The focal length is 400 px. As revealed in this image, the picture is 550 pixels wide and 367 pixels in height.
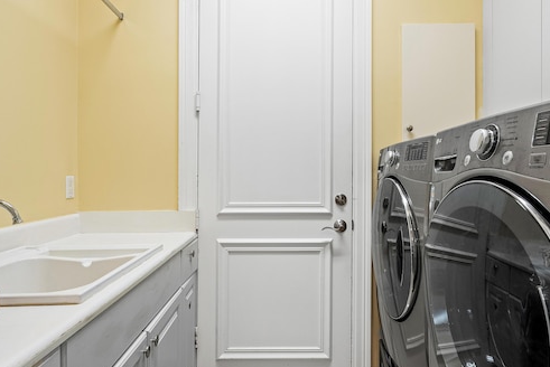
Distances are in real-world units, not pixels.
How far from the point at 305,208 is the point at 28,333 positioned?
4.71ft

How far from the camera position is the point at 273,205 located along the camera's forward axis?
6.82 feet

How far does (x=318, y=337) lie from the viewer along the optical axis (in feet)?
6.86

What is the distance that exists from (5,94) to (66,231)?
0.70 metres

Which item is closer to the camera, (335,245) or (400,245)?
(400,245)

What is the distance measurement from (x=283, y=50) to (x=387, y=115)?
0.62 m

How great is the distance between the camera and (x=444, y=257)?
1.01 m

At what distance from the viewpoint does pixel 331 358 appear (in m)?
2.09

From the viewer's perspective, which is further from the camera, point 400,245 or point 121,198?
point 121,198

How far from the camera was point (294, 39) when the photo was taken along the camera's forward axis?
2041 millimetres

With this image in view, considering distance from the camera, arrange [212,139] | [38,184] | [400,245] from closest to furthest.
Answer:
[400,245]
[38,184]
[212,139]

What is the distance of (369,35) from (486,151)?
4.51 feet

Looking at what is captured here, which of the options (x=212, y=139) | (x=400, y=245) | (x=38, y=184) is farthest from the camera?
(x=212, y=139)

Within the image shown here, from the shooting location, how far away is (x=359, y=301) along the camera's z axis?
6.79 feet

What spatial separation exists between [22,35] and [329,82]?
136cm

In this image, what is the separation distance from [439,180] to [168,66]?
4.97 feet

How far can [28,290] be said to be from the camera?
144cm

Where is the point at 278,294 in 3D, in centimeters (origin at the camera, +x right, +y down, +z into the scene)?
(2, 57, 209)

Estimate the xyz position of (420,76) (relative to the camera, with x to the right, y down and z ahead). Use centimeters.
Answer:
(74, -54, 202)

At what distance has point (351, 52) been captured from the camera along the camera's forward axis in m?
2.03

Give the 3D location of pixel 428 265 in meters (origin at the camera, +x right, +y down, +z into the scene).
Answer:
(0.42, 0.22, 1.11)

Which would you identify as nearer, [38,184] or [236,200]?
[38,184]

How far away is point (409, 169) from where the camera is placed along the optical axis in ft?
4.42
